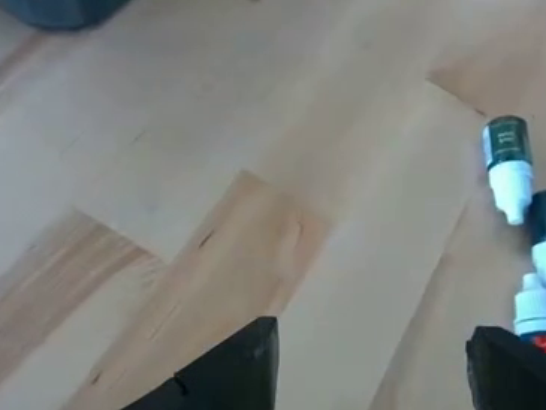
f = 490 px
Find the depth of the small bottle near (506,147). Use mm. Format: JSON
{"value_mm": 216}
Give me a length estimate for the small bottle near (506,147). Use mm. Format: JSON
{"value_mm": 50}
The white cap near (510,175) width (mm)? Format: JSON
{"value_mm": 16}
